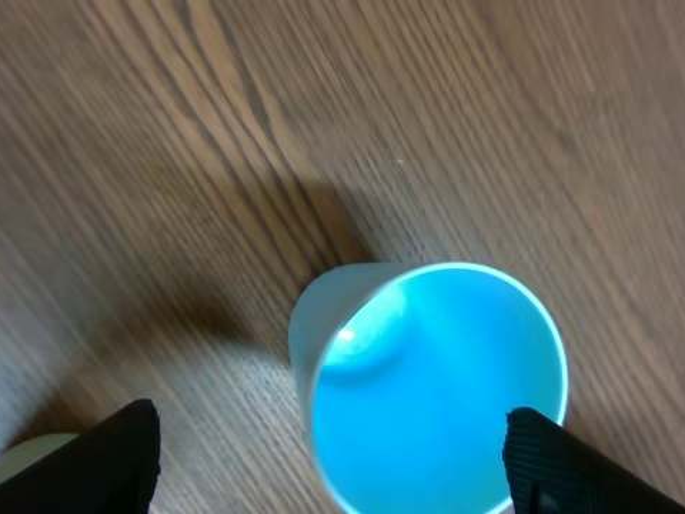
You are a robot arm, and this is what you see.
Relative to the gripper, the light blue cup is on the right.
